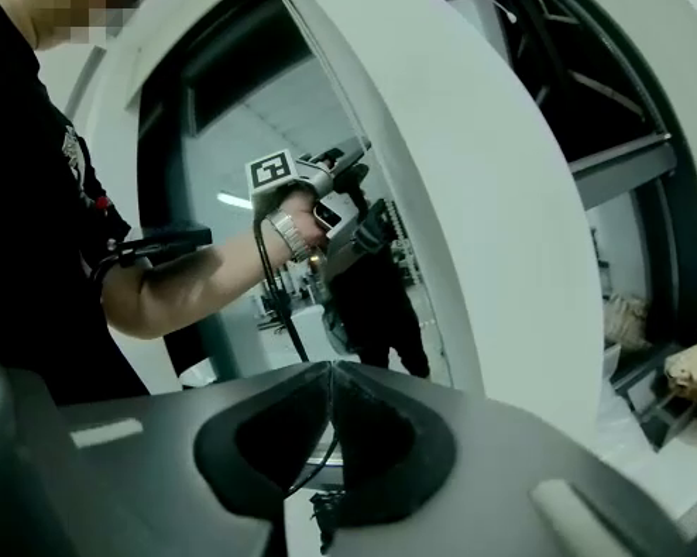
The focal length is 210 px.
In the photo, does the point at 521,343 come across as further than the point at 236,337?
No

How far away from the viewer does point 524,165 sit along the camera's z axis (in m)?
0.095

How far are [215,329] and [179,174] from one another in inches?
28.99

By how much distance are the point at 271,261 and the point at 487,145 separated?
9.35 inches

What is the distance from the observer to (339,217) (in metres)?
0.234

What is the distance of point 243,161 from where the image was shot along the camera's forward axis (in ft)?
7.198

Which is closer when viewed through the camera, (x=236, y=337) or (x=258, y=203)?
(x=258, y=203)

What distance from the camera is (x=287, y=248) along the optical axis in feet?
0.810

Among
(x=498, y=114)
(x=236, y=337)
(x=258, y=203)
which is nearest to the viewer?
(x=498, y=114)

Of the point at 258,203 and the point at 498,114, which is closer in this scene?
the point at 498,114

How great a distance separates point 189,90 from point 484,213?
1574 mm

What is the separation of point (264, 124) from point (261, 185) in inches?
89.53

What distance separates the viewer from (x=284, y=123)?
186.4 cm

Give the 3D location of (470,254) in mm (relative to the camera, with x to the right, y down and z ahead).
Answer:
(74, -14, 119)

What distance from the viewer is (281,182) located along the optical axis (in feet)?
0.720

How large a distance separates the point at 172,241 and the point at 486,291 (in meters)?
0.315

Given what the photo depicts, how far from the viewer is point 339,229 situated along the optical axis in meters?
0.228

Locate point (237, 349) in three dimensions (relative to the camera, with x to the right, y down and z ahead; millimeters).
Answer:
(-446, 295, 789)

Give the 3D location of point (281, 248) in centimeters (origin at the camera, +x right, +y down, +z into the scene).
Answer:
(-8.1, -3.5, 24.5)

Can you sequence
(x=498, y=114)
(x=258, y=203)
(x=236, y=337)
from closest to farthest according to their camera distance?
(x=498, y=114) → (x=258, y=203) → (x=236, y=337)

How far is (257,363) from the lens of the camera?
0.857 m

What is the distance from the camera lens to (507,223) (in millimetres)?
106

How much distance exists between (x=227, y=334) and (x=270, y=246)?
2.310 feet
